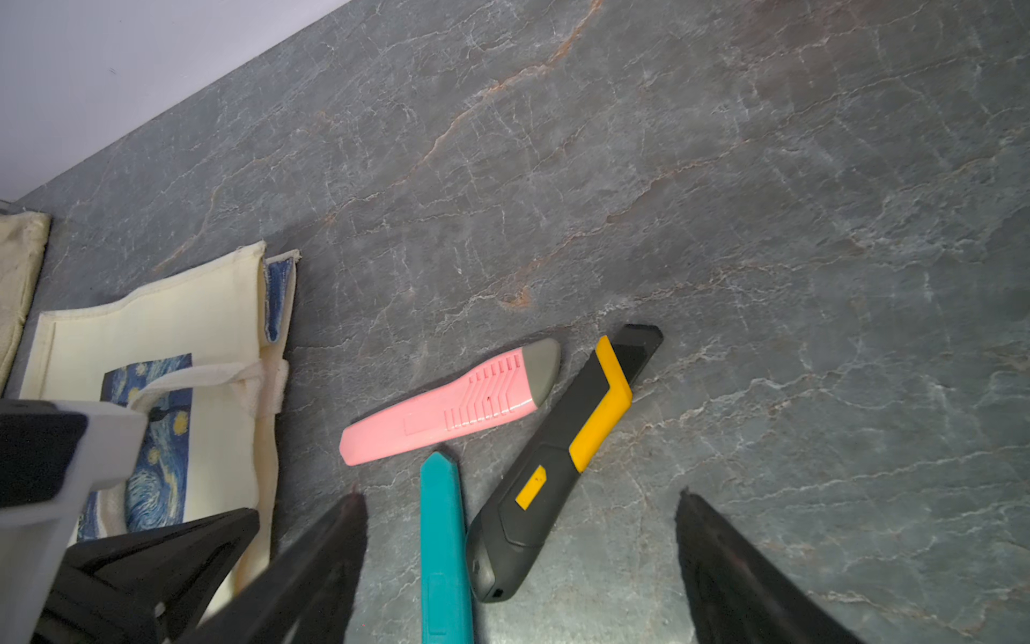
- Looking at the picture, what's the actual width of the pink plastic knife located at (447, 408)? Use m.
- 0.029 metres
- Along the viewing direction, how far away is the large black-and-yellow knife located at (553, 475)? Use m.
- 0.177 metres
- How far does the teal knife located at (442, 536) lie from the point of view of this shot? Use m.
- 0.197 metres
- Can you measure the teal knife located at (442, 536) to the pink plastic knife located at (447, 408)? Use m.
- 0.064 metres
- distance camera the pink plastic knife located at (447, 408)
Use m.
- 0.210 metres
